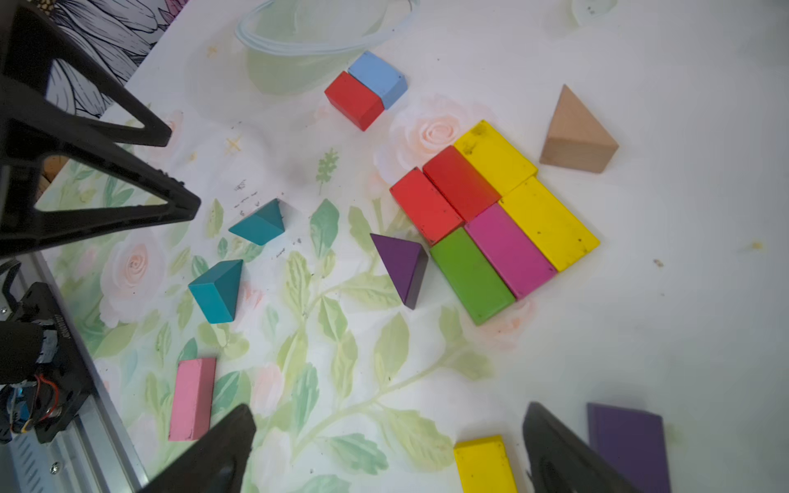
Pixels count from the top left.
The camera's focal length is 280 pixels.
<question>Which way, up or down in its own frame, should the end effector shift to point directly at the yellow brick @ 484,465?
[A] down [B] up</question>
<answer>[A]</answer>
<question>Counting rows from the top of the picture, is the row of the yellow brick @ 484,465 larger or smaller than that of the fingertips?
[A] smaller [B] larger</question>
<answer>[B]</answer>
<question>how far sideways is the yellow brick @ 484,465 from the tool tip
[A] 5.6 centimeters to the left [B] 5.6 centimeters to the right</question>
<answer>[B]</answer>
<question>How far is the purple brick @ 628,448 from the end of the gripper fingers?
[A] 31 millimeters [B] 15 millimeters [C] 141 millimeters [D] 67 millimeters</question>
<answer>[C]</answer>
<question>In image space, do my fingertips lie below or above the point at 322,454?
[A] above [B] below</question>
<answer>[A]</answer>
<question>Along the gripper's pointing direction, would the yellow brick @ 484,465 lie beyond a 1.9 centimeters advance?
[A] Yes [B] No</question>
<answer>[A]</answer>
